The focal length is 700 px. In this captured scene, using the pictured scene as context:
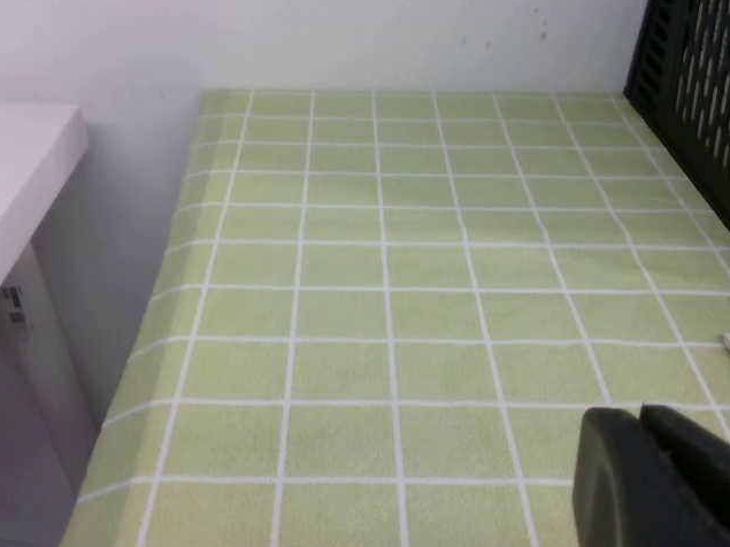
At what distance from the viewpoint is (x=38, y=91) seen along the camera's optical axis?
55.5 cm

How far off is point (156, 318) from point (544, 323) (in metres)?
0.197

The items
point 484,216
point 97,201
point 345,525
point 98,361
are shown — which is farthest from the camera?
point 98,361

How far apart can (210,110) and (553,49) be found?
272 mm

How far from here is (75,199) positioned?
61.5 cm

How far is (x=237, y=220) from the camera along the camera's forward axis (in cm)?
42.1

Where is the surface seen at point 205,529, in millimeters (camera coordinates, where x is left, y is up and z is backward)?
(59, -95, -259)

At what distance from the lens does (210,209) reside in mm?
430

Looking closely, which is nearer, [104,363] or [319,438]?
[319,438]

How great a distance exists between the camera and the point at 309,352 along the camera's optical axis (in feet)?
1.096

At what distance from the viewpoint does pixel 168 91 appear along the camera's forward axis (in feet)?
1.839

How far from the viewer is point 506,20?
0.543 metres

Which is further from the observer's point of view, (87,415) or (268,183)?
(87,415)

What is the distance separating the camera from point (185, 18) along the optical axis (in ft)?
1.735

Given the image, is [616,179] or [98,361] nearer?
[616,179]

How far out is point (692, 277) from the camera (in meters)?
0.388

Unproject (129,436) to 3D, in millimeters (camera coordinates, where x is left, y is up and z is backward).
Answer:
(99, -68, -296)

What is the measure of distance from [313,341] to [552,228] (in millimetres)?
173

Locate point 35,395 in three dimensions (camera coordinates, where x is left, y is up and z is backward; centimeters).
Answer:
(30.9, -11.5, -66.1)

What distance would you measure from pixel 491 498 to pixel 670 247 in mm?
214

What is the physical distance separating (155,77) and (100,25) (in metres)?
0.052

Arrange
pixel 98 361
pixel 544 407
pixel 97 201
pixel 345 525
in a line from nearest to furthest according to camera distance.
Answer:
1. pixel 345 525
2. pixel 544 407
3. pixel 97 201
4. pixel 98 361

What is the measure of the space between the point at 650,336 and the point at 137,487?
0.813 feet
